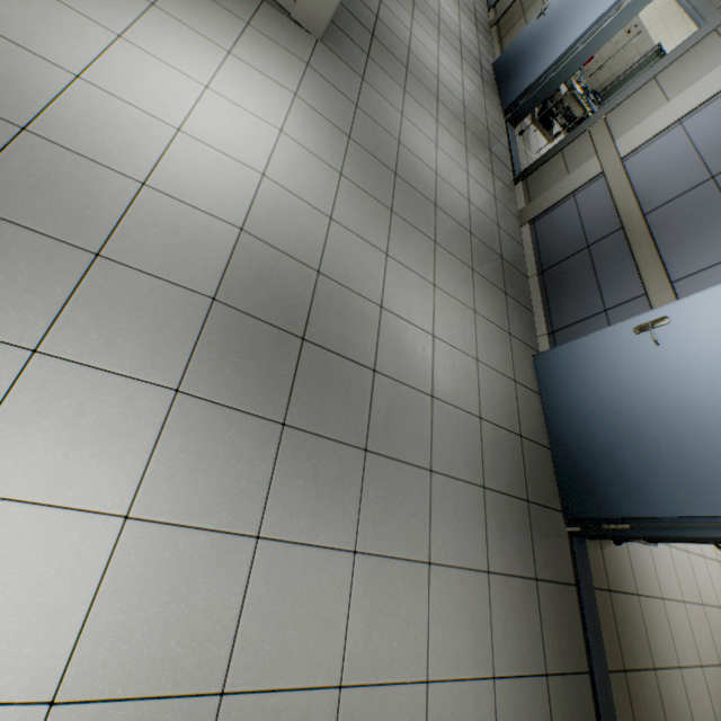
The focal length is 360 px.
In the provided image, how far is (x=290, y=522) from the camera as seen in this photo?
1.62 metres

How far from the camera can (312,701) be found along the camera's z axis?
1.43m

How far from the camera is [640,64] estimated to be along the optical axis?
7.47 meters

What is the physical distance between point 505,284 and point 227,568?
137 inches

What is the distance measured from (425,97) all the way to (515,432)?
391 centimetres

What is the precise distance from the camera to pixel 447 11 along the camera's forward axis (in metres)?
6.07

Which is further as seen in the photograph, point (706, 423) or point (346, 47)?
point (346, 47)

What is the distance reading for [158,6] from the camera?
241 centimetres

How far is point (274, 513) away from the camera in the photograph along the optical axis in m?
1.59

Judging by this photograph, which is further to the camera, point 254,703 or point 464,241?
point 464,241

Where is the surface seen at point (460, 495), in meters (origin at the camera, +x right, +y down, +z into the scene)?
(0.64, 0.86, 2.30)

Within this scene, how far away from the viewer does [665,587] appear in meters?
3.46

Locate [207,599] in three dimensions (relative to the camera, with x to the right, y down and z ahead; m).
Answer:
(-0.57, 0.89, 1.34)

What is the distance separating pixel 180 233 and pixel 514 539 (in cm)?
277

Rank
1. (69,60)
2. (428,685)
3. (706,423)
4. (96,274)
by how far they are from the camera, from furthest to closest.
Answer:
1. (706,423)
2. (69,60)
3. (428,685)
4. (96,274)

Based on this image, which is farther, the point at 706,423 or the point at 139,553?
the point at 706,423

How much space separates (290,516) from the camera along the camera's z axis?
163 centimetres

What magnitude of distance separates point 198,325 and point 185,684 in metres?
1.36

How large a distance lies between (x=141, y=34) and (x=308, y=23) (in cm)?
157

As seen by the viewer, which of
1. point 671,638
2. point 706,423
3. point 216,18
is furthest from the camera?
point 671,638

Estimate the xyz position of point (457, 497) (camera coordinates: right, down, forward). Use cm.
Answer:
(62, 87, 228)

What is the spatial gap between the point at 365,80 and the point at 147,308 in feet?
10.8

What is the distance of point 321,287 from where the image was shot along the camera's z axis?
87.6 inches
